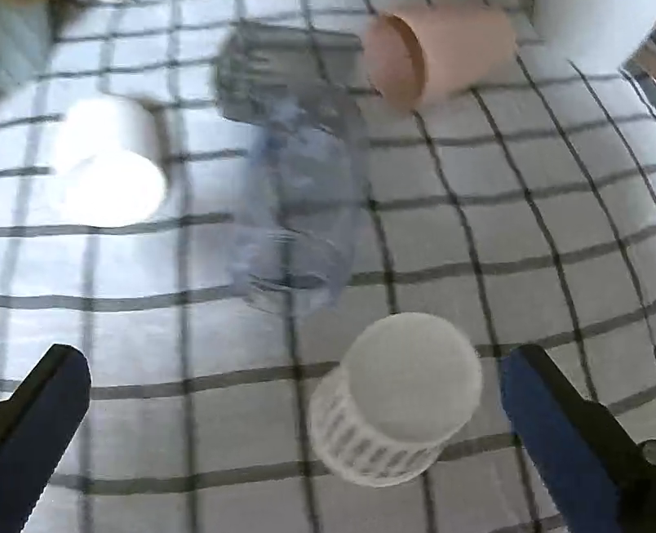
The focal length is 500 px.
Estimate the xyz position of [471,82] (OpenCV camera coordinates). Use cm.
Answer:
(11.0, -13.6, 34.9)

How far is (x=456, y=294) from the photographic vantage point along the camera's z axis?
0.963 ft

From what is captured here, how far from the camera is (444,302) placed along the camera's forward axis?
0.954 ft

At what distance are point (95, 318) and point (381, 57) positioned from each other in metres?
0.274

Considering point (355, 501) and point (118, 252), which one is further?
point (118, 252)

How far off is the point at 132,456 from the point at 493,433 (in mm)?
193

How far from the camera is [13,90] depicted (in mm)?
354

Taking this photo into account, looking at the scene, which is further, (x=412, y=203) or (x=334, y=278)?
(x=412, y=203)

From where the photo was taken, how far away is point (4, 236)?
29.1 centimetres

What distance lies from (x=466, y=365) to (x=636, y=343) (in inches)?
7.15

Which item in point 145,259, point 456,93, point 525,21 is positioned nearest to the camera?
point 145,259

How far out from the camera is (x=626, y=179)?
1.122ft

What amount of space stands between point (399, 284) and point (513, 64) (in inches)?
9.59

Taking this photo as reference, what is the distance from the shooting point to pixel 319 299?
28.7cm

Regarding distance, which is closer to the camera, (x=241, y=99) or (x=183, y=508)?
(x=183, y=508)

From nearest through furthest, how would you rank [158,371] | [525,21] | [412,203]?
[158,371] < [412,203] < [525,21]

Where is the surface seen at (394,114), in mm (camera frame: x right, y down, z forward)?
(50, -111, 358)

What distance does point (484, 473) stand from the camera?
24.5 centimetres

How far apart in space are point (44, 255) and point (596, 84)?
471mm

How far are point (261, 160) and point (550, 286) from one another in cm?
19.5

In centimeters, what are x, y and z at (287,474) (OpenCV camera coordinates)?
(-1.9, 10.8, 24.2)

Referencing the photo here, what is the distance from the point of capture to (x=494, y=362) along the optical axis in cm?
27.5

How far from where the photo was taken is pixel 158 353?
26.7cm
